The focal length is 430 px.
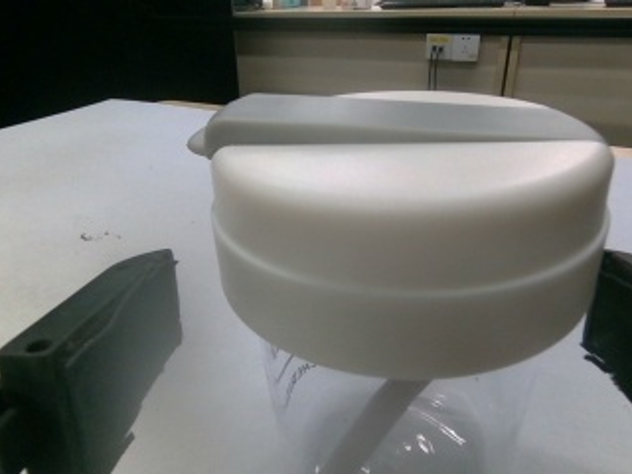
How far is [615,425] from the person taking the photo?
155 mm

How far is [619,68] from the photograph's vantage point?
124.5 cm

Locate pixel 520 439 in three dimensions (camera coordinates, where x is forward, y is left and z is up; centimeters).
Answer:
(15.4, -7.6, -7.5)

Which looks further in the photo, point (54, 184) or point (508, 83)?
point (508, 83)

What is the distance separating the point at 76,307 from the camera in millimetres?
69

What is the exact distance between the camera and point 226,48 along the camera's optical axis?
60.61 inches

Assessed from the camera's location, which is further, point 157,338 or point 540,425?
point 540,425

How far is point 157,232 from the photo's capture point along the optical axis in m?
0.31

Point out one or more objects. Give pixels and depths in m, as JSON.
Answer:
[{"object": "white lid", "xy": [411, 245], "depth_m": 0.057}]

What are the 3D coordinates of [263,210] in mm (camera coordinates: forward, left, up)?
(64, 8, 4)

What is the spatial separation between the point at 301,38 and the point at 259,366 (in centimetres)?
163.6

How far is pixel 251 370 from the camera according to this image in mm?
193

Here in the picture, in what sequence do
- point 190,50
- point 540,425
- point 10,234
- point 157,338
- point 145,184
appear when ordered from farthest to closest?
1. point 190,50
2. point 145,184
3. point 10,234
4. point 540,425
5. point 157,338

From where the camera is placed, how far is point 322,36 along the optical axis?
1580mm

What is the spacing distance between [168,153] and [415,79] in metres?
1.25

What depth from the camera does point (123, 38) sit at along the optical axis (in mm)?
1196

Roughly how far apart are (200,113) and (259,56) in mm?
1239

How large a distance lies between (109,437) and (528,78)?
1.60m
